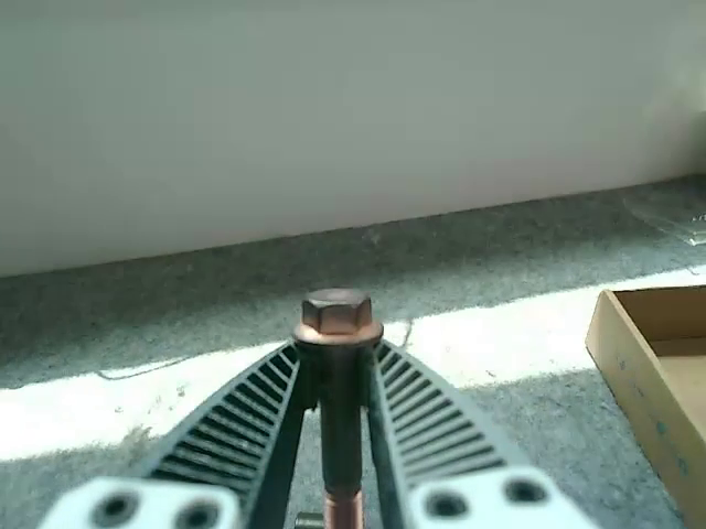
> What's the camera depth reading for the copper bolt located at column 341, row 430? (Unit: millimeters) Digits only.
112
> Give me the depth of the point at column 171, row 218. (Unit: millimeters) Digits only.
461
> Is the point at column 191, row 479 at less than 200 mm from the camera?
yes
> Depth reading at the point at column 161, row 73? (Unit: millimeters) Digits only.
391
> From the camera, how far is the point at column 175, row 171? (Unit: millimeters) Digits only.
438
> Would the point at column 42, row 157 be more than 250 mm from the camera in this shot?
yes
